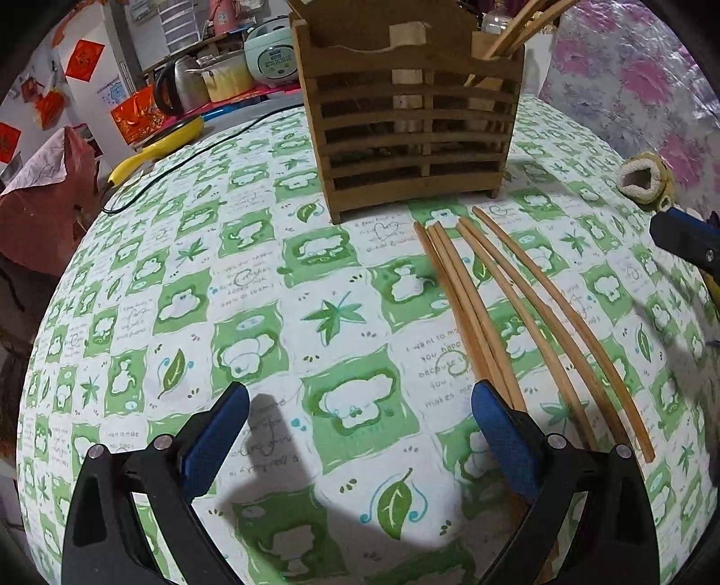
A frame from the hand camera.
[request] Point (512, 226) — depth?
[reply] 17.5 cm
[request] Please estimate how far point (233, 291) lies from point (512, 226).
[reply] 19.5 cm
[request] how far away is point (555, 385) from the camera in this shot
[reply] 10.9 cm
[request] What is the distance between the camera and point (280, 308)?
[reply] 14.6 cm
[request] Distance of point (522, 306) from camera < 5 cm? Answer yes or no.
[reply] no
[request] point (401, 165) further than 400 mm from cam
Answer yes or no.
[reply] no
